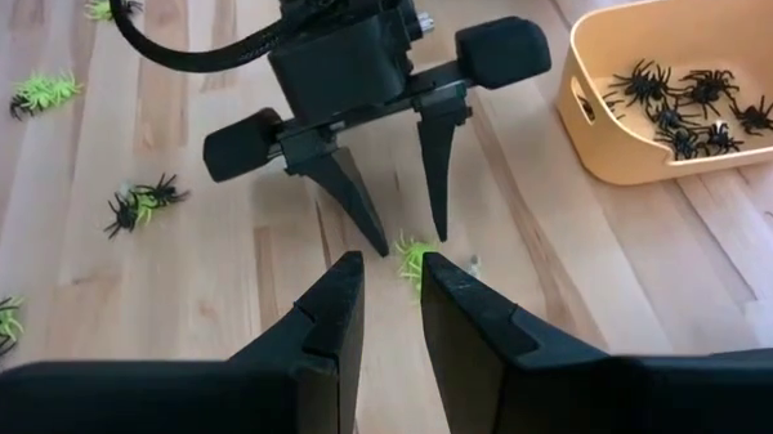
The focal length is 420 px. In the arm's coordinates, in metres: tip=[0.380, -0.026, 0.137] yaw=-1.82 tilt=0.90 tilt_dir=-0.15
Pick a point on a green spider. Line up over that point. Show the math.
Green spider: pixel (410, 247)
Where the gripper would land: (410, 366)
Offset right in the picture ~ 0.004 m
Offset up in the picture ~ 0.068 m
Picture right, in the arm's axes = (cos(yaw), sin(yaw)) = (cos(-1.82), sin(-1.82)) = (-0.247, -0.969)
Picture up, in the arm's axes = (-sin(yaw), cos(yaw)) = (0.969, -0.247)
Move = offset right * picture right + offset up * picture up = 0.004 * (-0.247, -0.969) + 0.068 * (0.969, -0.247) = (0.065, -0.021) m
New position = tip + move = (0.380, -0.026) + (0.065, -0.021) = (0.445, -0.047) m
Distance to move = sqrt(0.065**2 + (-0.021)**2) = 0.068 m
Already lined up (within 0.02 m)? 0.068 >= 0.02, so no
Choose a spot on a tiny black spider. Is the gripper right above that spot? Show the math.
Tiny black spider: pixel (126, 207)
Where the gripper would land: (410, 366)
Offset right in the picture ~ -0.187 m
Offset up in the picture ~ 0.103 m
Picture right, in the arm's axes = (cos(yaw), sin(yaw)) = (cos(-1.82), sin(-1.82)) = (-0.247, -0.969)
Picture up, in the arm's axes = (-sin(yaw), cos(yaw)) = (0.969, -0.247)
Move = offset right * picture right + offset up * picture up = -0.187 * (-0.247, -0.969) + 0.103 * (0.969, -0.247) = (0.146, 0.156) m
New position = tip + move = (0.380, -0.026) + (0.146, 0.156) = (0.526, 0.130) m
Distance to move = sqrt(0.146**2 + 0.156**2) = 0.214 m
Lined up (within 0.02 m)? 0.214 >= 0.02, so no
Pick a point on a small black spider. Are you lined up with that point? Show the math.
Small black spider: pixel (754, 117)
Where the gripper would land: (410, 366)
Offset right in the picture ~ 0.234 m
Offset up in the picture ~ 0.147 m
Picture right, in the arm's axes = (cos(yaw), sin(yaw)) = (cos(-1.82), sin(-1.82)) = (-0.247, -0.969)
Picture up, in the arm's axes = (-sin(yaw), cos(yaw)) = (0.969, -0.247)
Move = offset right * picture right + offset up * picture up = 0.234 * (-0.247, -0.969) + 0.147 * (0.969, -0.247) = (0.085, -0.263) m
New position = tip + move = (0.380, -0.026) + (0.085, -0.263) = (0.465, -0.289) m
Distance to move = sqrt(0.085**2 + (-0.263)**2) = 0.276 m
Lined up (within 0.02 m)? 0.276 >= 0.02, so no
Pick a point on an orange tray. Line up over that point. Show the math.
Orange tray: pixel (705, 28)
Where the gripper would land: (410, 366)
Offset right in the picture ~ 0.207 m
Offset up in the picture ~ 0.199 m
Picture right, in the arm's axes = (cos(yaw), sin(yaw)) = (cos(-1.82), sin(-1.82)) = (-0.247, -0.969)
Picture up, in the arm's axes = (-sin(yaw), cos(yaw)) = (0.969, -0.247)
Move = offset right * picture right + offset up * picture up = 0.207 * (-0.247, -0.969) + 0.199 * (0.969, -0.247) = (0.142, -0.250) m
New position = tip + move = (0.380, -0.026) + (0.142, -0.250) = (0.522, -0.276) m
Distance to move = sqrt(0.142**2 + (-0.250)**2) = 0.288 m
Already lined up (within 0.02 m)? 0.288 >= 0.02, so no
